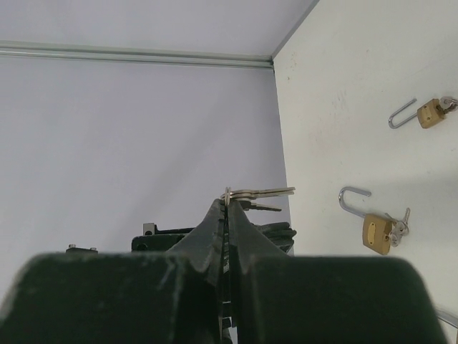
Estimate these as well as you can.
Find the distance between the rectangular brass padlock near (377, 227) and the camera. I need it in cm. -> About 44.7 centimeters
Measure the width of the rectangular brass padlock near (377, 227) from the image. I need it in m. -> About 0.042 meters
